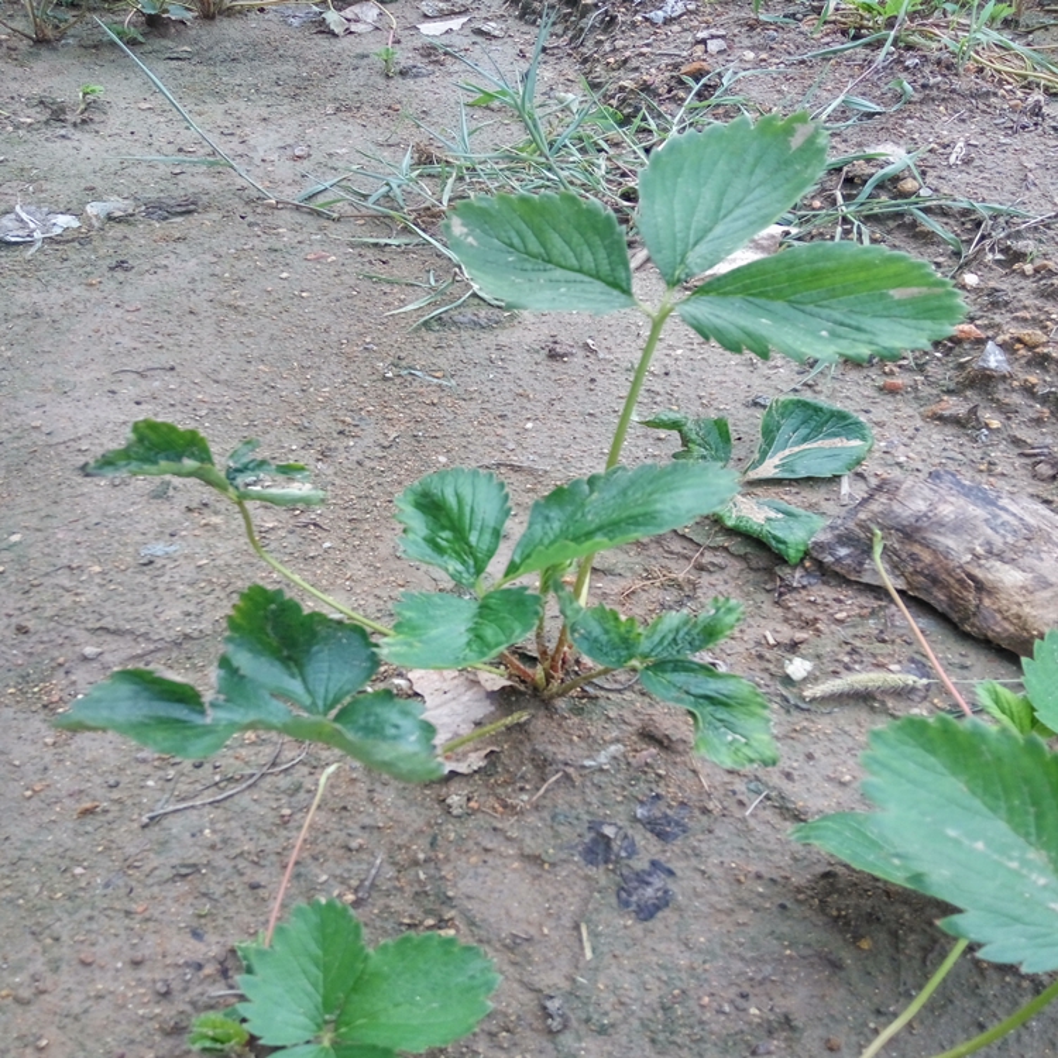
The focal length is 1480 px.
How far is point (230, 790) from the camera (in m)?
0.361
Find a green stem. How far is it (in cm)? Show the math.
Position in the image: (625, 423)
Endpoints: (563, 629), (665, 296)
Apparent size = √((665 − 563)² + (629 − 296)²) = 348 px
True size ≈ 7.9 cm
Distance = focal length × true size / apparent size = 1480 × 7.9 / 348 = 33.6 cm
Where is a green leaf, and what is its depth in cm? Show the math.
Position in the image: (825, 305)
Endpoints: (679, 308), (961, 302)
Apparent size = √((961 − 679)² + (308 − 302)²) = 282 px
True size ≈ 6.2 cm
Distance = focal length × true size / apparent size = 1480 × 6.2 / 282 = 32.5 cm
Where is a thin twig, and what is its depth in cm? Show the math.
Position in the image: (298, 851)
Endpoints: (264, 945), (336, 761)
Apparent size = √((336 − 264)² + (945 − 761)²) = 198 px
True size ≈ 4.7 cm
Distance = focal length × true size / apparent size = 1480 × 4.7 / 198 = 35.1 cm
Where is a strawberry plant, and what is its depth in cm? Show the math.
Position in the image: (569, 517)
Endpoints: (160, 749), (879, 248)
Apparent size = √((879 − 160)² + (749 − 248)²) = 876 px
True size ≈ 19.2 cm
Distance = focal length × true size / apparent size = 1480 × 19.2 / 876 = 32.4 cm
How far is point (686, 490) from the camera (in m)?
0.313
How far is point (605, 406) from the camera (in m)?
0.498
